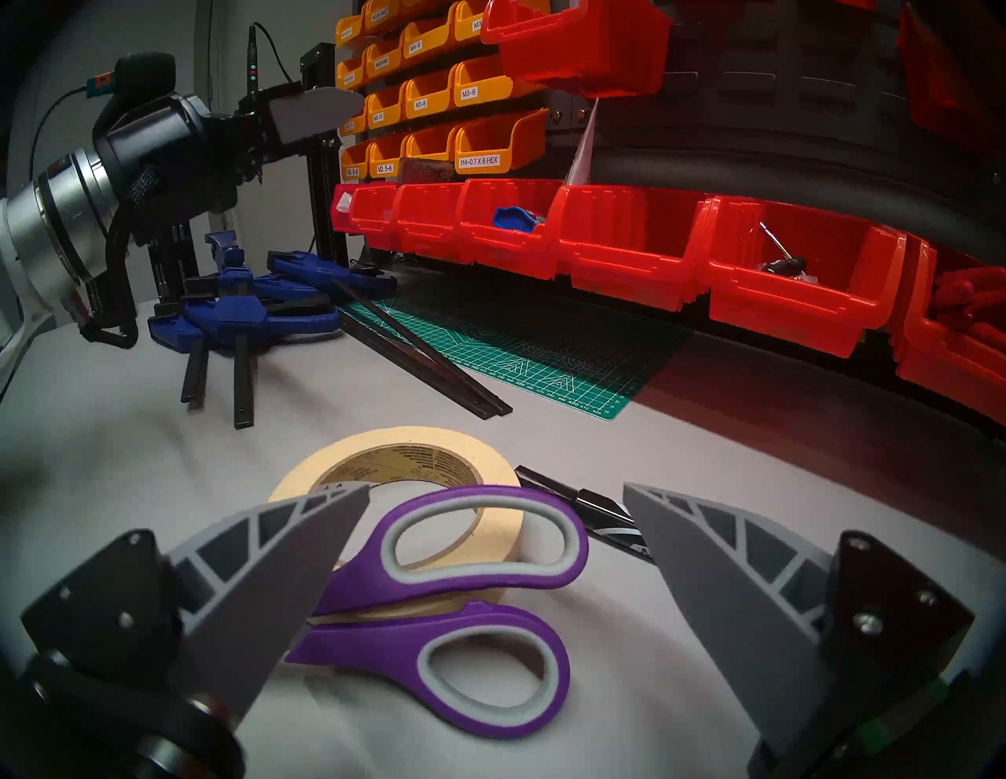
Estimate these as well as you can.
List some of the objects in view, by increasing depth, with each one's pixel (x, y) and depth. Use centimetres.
1. purple scissors: [400, 651]; 10.8 cm
2. masking tape roll: [445, 458]; 20.2 cm
3. red plastic bin: [857, 263]; 23.4 cm
4. red plastic bin: [597, 48]; 24.3 cm
5. red plastic bin: [533, 255]; 29.3 cm
6. blue plastic part: [515, 218]; 32.8 cm
7. red plastic bin: [633, 244]; 33.6 cm
8. green cutting mat: [593, 360]; 37.2 cm
9. red plastic bin: [424, 216]; 40.7 cm
10. yellow plastic bin: [480, 80]; 42.0 cm
11. yellow plastic bin: [429, 94]; 43.7 cm
12. red plastic bin: [371, 211]; 45.4 cm
13. yellow plastic bin: [503, 143]; 46.7 cm
14. yellow plastic bin: [382, 59]; 47.3 cm
15. yellow plastic bin: [437, 143]; 51.9 cm
16. yellow plastic bin: [350, 74]; 53.2 cm
17. yellow plastic bin: [383, 108]; 54.0 cm
18. yellow plastic bin: [384, 153]; 56.8 cm
19. yellow plastic bin: [354, 159]; 61.4 cm

